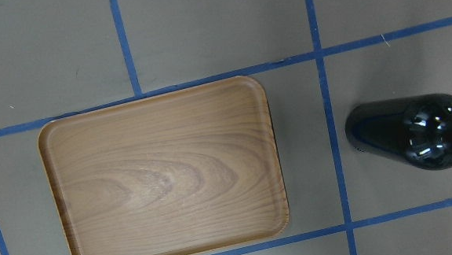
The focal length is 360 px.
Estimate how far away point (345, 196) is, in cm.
50.6
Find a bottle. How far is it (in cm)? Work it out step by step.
Pixel: (412, 131)
Endpoints: (402, 98), (402, 161)
Apparent size = 161 − 98 = 63 px
Physical size ≈ 6.6 cm
Distance from the camera = focal length × physical size / apparent size = 360 × 6.6 / 63 = 37.7 cm
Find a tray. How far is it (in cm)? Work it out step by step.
Pixel: (170, 175)
Endpoints: (56, 203), (276, 151)
Apparent size = √((276 − 56)² + (203 − 151)²) = 226 px
Physical size ≈ 31.1 cm
Distance from the camera = focal length × physical size / apparent size = 360 × 31.1 / 226 = 49.5 cm
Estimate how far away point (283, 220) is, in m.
0.507
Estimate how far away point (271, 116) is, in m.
0.485
